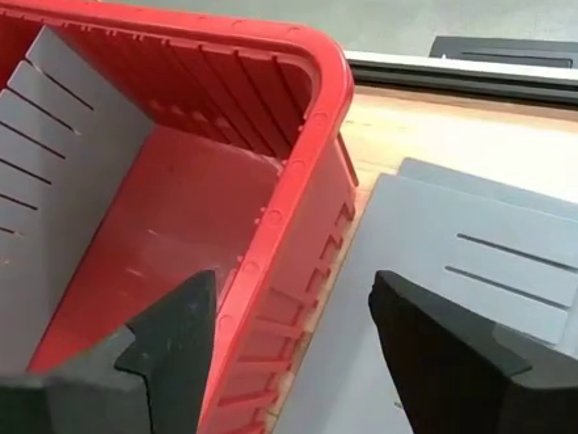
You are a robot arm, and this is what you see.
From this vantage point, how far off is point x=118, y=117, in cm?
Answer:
Its depth is about 47.0 centimetres.
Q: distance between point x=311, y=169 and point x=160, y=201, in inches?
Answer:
It's about 11.4 inches.
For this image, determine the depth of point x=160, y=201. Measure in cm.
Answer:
The depth is 48.1 centimetres.
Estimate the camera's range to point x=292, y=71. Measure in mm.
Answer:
Roughly 277 millimetres from the viewpoint.
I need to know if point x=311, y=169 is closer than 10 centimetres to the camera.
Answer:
nope
